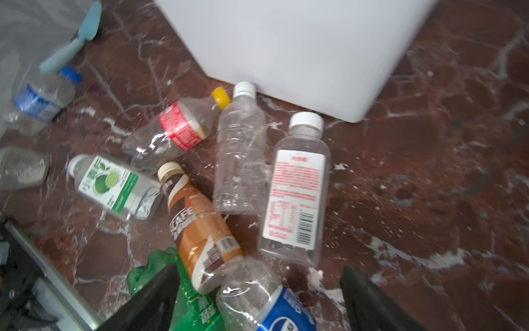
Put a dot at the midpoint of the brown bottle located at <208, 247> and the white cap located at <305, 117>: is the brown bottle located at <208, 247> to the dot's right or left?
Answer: left
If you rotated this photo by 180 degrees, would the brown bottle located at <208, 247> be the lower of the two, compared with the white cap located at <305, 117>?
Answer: no
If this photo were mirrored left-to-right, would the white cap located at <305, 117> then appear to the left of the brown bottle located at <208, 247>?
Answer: yes
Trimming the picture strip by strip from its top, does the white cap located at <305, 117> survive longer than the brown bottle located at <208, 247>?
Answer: no
